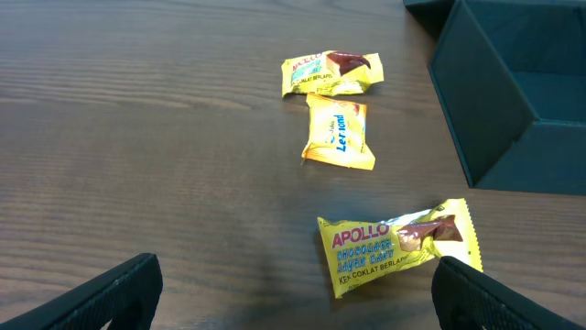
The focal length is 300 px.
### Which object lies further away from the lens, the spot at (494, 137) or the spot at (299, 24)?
The spot at (299, 24).

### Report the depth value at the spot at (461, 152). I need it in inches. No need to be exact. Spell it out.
Eleven inches.

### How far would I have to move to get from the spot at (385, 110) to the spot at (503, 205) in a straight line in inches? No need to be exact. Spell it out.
Five inches.

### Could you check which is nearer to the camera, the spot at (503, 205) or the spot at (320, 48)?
The spot at (503, 205).

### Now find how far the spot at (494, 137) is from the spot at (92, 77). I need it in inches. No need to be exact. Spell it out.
Sixteen inches.

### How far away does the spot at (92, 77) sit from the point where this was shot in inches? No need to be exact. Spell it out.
Thirteen inches.

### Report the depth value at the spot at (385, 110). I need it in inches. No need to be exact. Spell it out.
Twelve inches.

